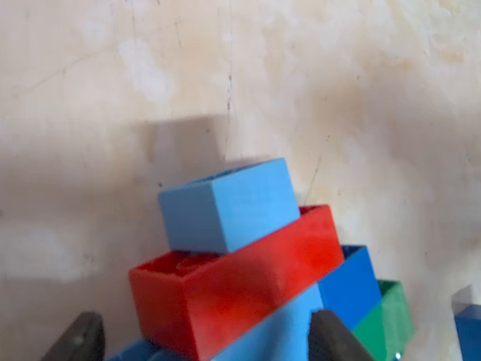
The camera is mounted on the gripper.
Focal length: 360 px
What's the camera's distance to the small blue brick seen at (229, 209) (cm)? 10.1 centimetres.
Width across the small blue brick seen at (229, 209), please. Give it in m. 0.020 metres.
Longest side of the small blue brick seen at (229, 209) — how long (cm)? 4.3 centimetres.
